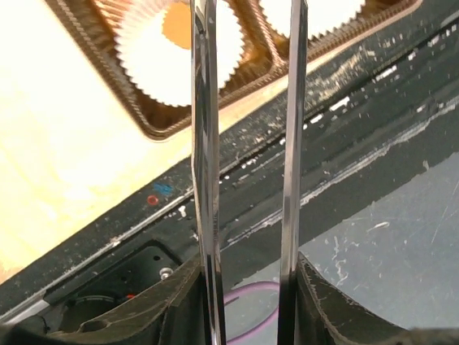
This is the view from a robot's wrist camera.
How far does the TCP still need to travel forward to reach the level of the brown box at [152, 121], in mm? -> 109 mm
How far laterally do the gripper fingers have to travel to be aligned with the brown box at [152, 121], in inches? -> 2.7 in left
